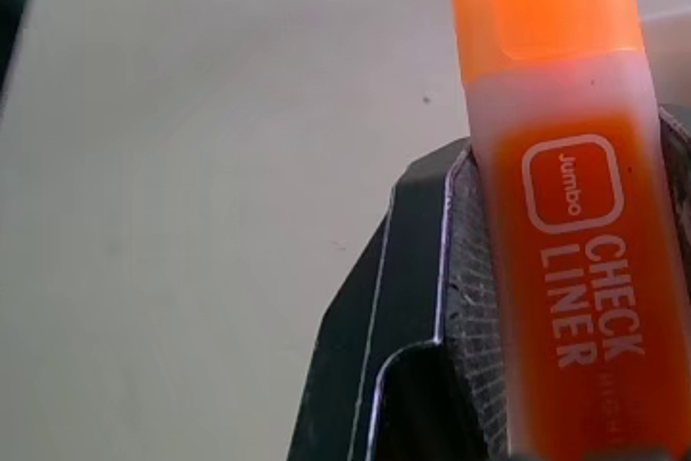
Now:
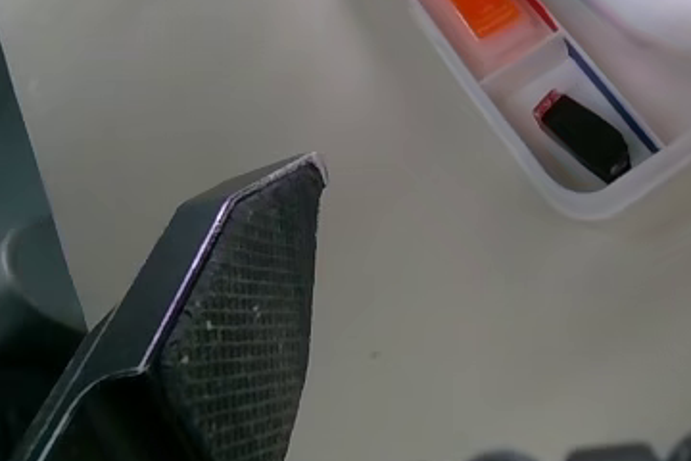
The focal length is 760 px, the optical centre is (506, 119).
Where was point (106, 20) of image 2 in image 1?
[143, 147]
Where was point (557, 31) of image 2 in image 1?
out of view
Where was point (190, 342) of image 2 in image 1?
on the gripper
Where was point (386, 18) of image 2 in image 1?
hidden
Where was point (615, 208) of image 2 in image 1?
out of view
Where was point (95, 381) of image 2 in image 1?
on the gripper
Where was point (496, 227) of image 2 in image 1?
out of view
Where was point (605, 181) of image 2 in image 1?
out of view
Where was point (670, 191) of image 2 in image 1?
out of view
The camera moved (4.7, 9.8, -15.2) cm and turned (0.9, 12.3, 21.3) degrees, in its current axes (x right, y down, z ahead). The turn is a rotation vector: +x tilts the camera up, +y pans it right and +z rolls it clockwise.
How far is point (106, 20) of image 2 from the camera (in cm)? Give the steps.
In image 1: (143, 147)
Lens distortion: small
With the camera's turn undone = (143, 147) rotated by (-0.9, -12.3, -21.3) degrees = (-36, 344)
Disparity in y = 344 - 20 = 324 px
Pixels from centre = 344 - 119 = 225 px
Depth = (focal length * move down - pixels from centre * move ahead) / disparity = (760 * 9.8 - 225 * (-15.2)) / 324 = (7448 - (-3420)) / 324 = 10868 / 324 = 33.5 cm
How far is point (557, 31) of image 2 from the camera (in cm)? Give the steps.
In image 1: out of view, so can't triangulate
Depth ~ 27.7 cm
